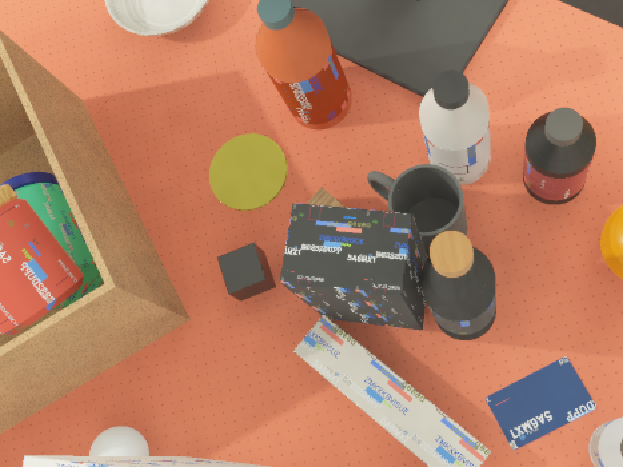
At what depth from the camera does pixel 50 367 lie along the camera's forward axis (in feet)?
2.461

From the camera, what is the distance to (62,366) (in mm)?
762

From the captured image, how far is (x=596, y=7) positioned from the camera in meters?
0.651

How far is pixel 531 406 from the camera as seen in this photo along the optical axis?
0.727m

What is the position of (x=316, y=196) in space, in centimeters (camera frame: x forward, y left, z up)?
(78.9, -0.5, 3.6)

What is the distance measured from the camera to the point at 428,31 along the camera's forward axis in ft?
2.764

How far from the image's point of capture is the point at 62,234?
804mm

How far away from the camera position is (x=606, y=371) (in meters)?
0.721

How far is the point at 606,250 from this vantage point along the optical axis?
0.704 m

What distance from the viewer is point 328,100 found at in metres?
0.797

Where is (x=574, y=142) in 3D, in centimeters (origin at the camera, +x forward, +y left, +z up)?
(66.4, -22.1, 7.7)
